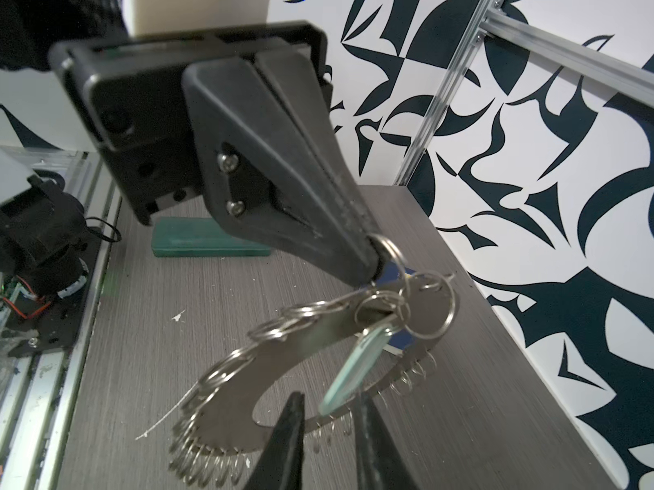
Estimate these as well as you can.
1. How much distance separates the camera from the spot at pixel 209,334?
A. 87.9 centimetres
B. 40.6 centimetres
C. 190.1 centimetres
B.
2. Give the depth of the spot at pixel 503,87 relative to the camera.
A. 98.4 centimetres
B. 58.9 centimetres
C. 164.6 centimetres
B.
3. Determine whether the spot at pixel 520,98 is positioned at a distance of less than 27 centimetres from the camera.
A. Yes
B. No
B.
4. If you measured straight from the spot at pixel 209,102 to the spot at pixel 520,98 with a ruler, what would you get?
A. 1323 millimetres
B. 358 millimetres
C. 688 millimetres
C.
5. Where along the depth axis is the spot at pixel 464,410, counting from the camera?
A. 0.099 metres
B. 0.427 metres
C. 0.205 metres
B.
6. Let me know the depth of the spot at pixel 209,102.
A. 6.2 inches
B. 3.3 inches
B.
